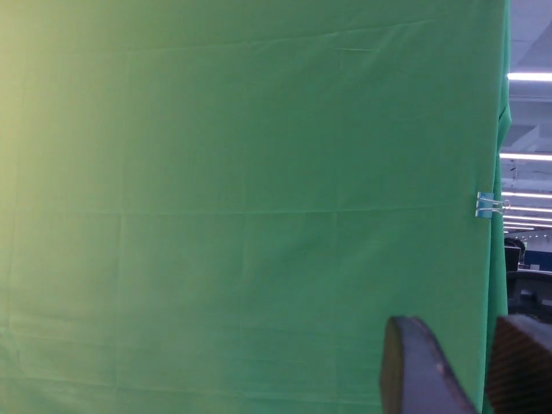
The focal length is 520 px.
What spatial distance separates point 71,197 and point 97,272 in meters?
0.120

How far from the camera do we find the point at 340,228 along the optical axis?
67.8 cm

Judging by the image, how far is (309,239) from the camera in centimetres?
68.5

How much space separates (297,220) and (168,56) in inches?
11.99

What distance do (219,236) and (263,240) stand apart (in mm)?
62

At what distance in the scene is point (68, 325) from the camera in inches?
29.60

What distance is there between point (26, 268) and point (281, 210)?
0.398 metres

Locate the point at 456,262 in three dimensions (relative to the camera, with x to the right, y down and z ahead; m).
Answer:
(0.223, 0.068, 0.645)

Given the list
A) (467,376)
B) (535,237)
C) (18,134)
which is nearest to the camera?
(467,376)

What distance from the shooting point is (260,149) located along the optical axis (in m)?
0.711

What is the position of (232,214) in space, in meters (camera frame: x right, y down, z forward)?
(-0.059, 0.011, 0.711)

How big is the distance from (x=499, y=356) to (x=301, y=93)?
0.627m

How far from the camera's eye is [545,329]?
0.100 meters

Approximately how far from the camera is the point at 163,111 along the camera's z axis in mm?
749

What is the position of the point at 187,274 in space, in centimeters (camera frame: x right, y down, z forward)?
(-12.2, 9.3, 71.8)

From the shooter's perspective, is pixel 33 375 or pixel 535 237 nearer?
pixel 33 375

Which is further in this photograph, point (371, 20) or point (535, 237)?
point (535, 237)

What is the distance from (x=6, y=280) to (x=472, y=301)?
0.662m

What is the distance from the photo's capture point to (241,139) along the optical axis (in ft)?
2.359

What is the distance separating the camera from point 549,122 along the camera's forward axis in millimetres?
4018

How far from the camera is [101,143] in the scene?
76.8 cm

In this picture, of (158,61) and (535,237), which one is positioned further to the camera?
(535,237)

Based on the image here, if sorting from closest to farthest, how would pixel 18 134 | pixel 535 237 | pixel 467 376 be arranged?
pixel 467 376, pixel 18 134, pixel 535 237
